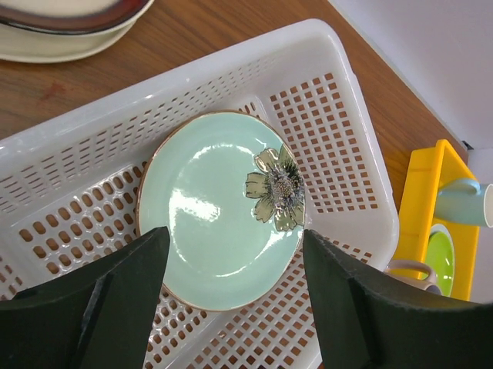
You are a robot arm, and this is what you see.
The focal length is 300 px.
(1) I'm trying to figure out where the beige mug is compared to the tips of the gripper fingers. Can you give me x, y, z in metres? The axes follow the camera: x right, y down, z forward.
Solution: (0.253, 0.095, 0.301)
